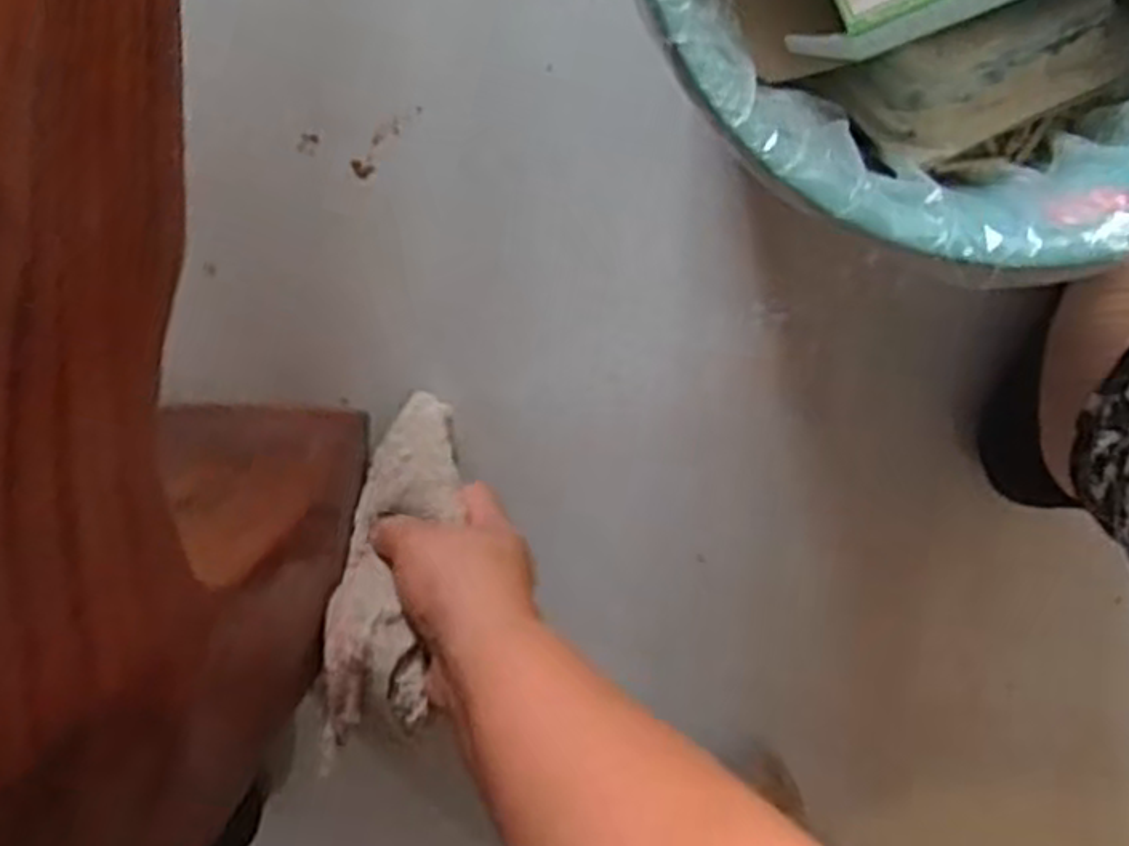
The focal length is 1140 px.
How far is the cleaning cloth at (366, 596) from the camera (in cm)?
52.1
